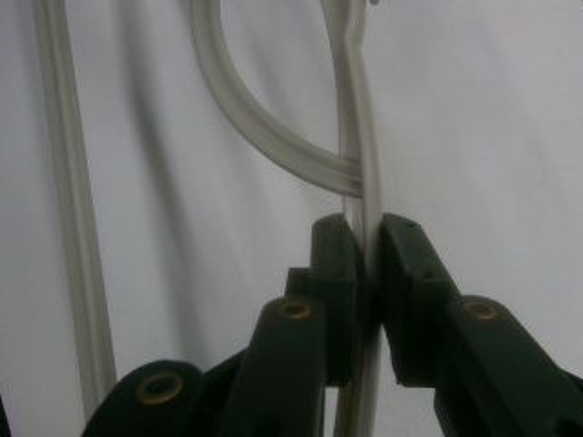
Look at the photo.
[request] The spot at pixel <317, 95> — depth? (Unit: cm) Just the number.
[reply] 21
[request] Which has the lower depth value, the thin grey bar seen at <354, 117> or the spot at pixel <24, 81>?
[reply] thin grey bar seen at <354, 117>
[request] Has the spot at pixel <407, 102> got more than 31 cm of space between it and the camera? (yes/no)
[reply] no
[request] Which of the spot at pixel <179, 288> and the spot at pixel <507, 179> is at the front, depth-wise?
[reply] spot at pixel <179, 288>
[request] Along the viewing direction, how far away is the spot at pixel <410, 46>? (Unit: cm) Just the number.
[reply] 22
[request] At what distance from the camera does the spot at pixel <257, 184> appear? (Unit: cm) Just the number.
[reply] 19
[request] Using depth, how far is the spot at pixel <179, 288> from the spot at pixel <317, 95>? (Unit: cm) Just the number.
[reply] 12
